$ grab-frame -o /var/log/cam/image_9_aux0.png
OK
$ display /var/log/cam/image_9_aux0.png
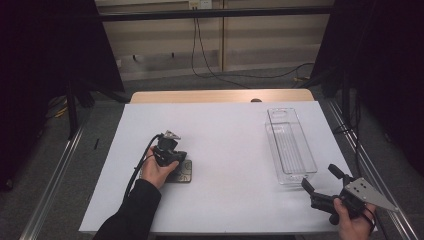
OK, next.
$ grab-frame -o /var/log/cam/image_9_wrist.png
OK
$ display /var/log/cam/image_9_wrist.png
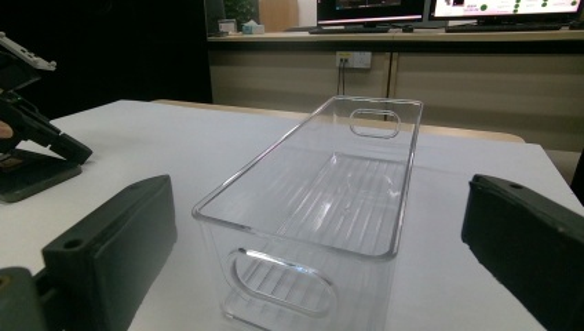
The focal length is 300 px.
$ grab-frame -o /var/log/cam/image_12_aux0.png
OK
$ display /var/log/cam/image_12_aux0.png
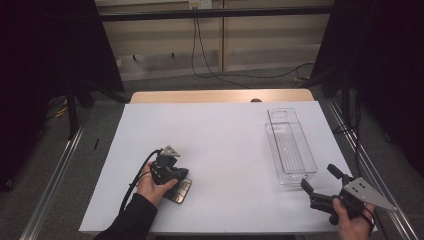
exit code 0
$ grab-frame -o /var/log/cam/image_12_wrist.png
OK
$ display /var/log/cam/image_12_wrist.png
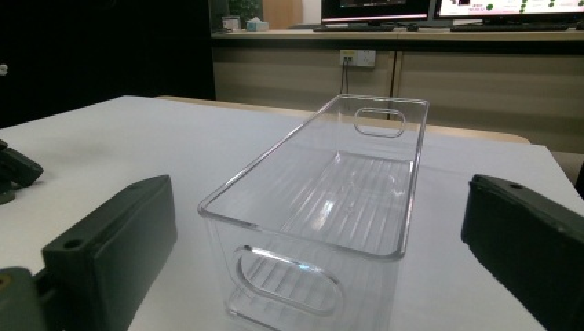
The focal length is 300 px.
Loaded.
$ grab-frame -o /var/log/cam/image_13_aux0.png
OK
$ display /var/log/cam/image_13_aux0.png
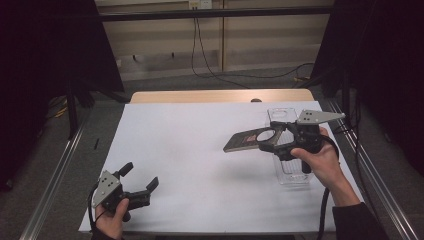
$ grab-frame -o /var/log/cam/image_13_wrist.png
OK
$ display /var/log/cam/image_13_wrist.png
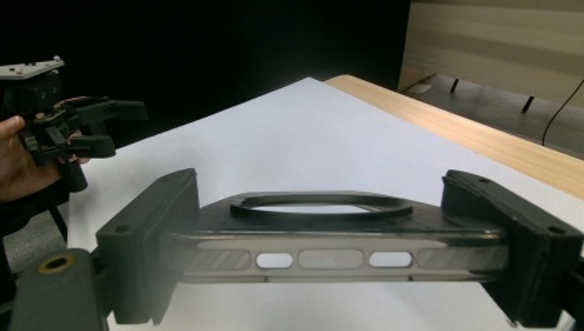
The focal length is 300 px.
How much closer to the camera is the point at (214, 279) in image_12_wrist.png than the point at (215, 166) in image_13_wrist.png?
25.2 centimeters
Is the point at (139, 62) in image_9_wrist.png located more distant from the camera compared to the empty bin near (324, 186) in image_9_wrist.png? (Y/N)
Y
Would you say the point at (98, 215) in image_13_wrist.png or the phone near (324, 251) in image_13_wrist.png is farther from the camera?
The point at (98, 215) in image_13_wrist.png
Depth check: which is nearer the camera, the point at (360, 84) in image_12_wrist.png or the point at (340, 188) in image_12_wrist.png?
The point at (340, 188) in image_12_wrist.png
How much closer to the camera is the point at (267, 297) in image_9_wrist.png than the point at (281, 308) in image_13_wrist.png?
10.4 centimeters
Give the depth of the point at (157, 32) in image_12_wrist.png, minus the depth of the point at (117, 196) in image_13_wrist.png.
98.4 centimeters
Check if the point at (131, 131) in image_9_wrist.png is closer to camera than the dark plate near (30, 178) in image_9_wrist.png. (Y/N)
N
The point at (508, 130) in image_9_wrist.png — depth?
135.6 centimeters
